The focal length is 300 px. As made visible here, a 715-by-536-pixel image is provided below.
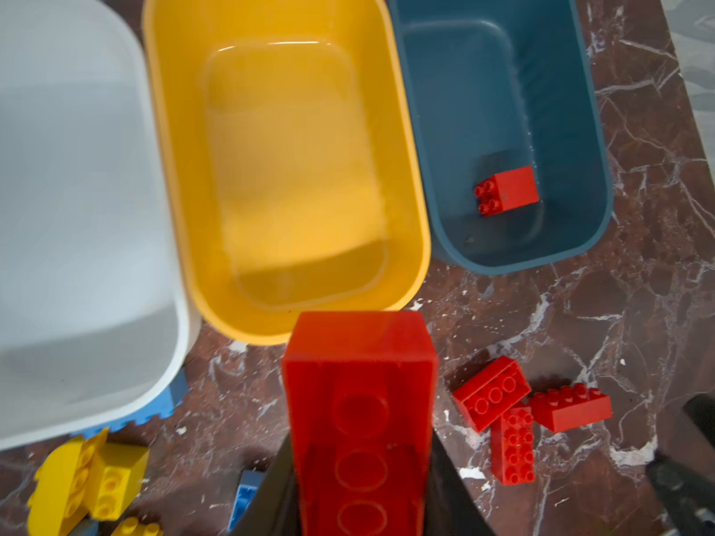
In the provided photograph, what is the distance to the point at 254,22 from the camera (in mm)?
244

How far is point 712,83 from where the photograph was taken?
1.234ft

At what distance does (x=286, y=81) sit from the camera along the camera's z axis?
265mm

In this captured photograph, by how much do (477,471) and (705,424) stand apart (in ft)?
0.569

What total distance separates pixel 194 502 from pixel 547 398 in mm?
321

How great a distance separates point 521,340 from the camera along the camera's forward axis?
301 millimetres

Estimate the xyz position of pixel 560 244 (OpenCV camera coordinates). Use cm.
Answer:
(17.6, -1.9, 25.8)

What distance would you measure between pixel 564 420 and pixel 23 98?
507 mm

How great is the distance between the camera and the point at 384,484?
0.063 meters

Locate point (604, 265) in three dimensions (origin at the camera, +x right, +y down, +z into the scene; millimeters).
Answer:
(268, -2, 322)

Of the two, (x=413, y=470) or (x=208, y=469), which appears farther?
(x=208, y=469)

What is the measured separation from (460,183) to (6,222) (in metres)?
0.368

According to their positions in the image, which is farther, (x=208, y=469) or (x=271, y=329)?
(x=208, y=469)

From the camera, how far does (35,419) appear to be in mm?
185

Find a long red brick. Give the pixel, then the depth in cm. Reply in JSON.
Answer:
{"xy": [360, 371], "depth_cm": 5.6}

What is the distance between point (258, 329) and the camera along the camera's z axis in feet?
0.672

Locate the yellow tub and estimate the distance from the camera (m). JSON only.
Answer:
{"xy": [288, 186], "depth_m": 0.262}

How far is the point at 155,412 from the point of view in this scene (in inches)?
8.37

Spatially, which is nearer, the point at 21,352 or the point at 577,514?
the point at 21,352
